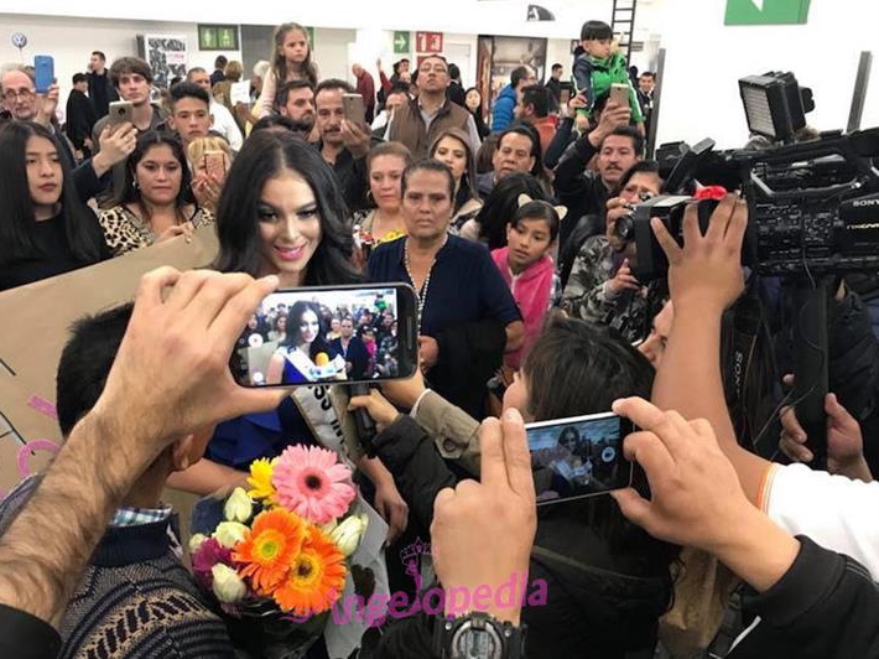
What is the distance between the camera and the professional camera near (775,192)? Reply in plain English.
From the lens, the professional camera near (775,192) is about 1.33 m away.
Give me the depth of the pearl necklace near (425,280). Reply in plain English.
From the look of it, the pearl necklace near (425,280) is 2.19 m from the camera.
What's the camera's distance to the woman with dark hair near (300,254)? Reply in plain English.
The depth of the woman with dark hair near (300,254) is 1.70 m.
